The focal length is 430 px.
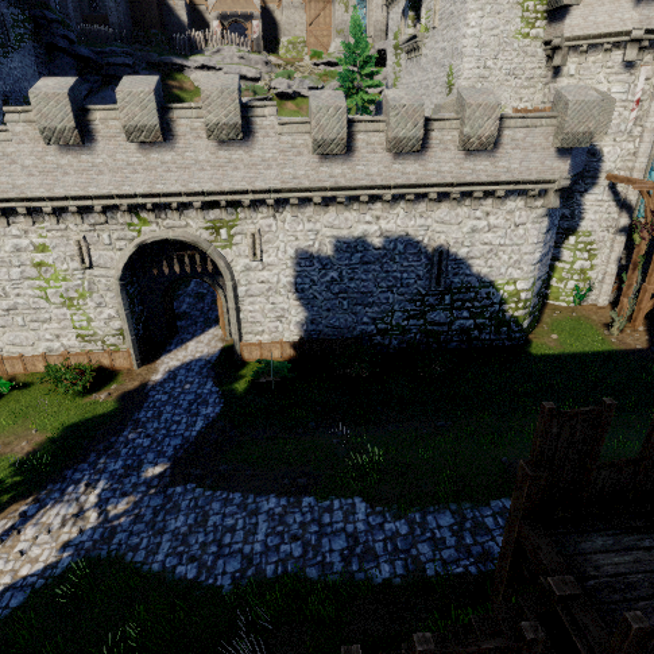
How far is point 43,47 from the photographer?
116ft

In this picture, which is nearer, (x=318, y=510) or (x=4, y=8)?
(x=318, y=510)

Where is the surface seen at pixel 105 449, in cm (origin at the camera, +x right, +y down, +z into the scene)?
(-824, 452, 1617)

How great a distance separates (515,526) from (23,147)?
775 inches

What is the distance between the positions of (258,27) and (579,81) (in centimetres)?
4522

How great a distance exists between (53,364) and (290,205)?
1368 centimetres

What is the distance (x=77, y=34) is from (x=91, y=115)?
37.0 meters

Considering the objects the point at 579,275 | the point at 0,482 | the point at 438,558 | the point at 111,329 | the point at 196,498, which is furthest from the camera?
the point at 579,275

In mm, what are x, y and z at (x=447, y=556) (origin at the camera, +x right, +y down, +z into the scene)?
(2828, 5396, 10634)

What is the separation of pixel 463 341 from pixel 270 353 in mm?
9838

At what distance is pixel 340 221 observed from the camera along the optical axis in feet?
61.8

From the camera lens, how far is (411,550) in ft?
36.0

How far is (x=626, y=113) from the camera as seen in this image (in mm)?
21762

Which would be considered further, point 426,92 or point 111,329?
point 426,92

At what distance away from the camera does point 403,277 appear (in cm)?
2035

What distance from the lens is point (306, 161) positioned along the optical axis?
55.9 feet

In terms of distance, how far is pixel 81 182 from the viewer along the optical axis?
16543 mm

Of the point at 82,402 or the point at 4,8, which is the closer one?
the point at 82,402

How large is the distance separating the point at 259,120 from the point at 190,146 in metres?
2.86

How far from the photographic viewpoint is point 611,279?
25473 millimetres

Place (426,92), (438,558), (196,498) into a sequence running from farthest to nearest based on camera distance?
(426,92) → (196,498) → (438,558)

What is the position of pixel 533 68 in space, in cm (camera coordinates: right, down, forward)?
(1143, -1441, 2338)

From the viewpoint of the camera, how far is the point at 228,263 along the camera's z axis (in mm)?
19099
